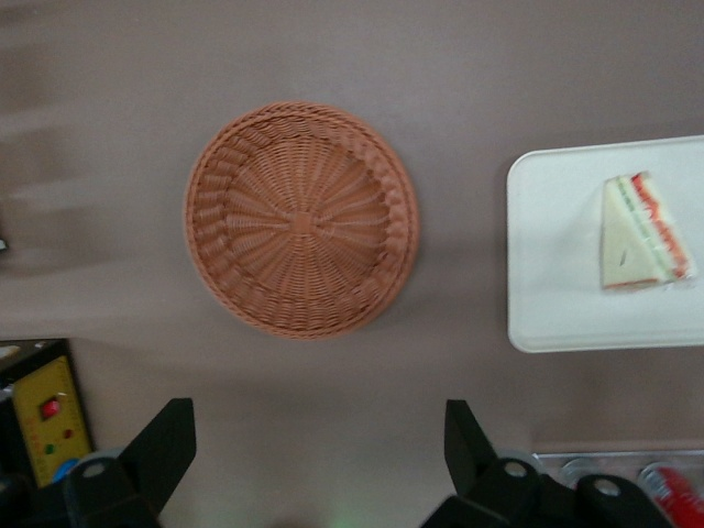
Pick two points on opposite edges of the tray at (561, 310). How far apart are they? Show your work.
Real size ≈ 26.6 cm
Edge pixels: (605, 145), (607, 347)
Size in pixels = √((607 − 605)² + (347 − 145)²) = 202 px
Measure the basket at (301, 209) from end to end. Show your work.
Real size ≈ 28.9 cm
Edge pixels: (301, 102), (301, 338)
Size in pixels = 338 − 102 = 236 px
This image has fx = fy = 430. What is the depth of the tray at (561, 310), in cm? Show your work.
Distance = focal length × real size ÷ size in pixels = 430 × 26.6 ÷ 202 = 56.6 cm
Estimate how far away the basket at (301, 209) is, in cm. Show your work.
Distance = focal length × real size ÷ size in pixels = 430 × 28.9 ÷ 236 = 52.7 cm
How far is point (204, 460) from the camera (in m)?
0.69
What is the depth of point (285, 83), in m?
0.54
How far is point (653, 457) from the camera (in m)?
0.60
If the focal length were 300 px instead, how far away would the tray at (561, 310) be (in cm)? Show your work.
Distance = focal length × real size ÷ size in pixels = 300 × 26.6 ÷ 202 = 39.5 cm
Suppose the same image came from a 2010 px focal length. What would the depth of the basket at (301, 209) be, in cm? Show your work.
Distance = focal length × real size ÷ size in pixels = 2010 × 28.9 ÷ 236 = 246.1 cm
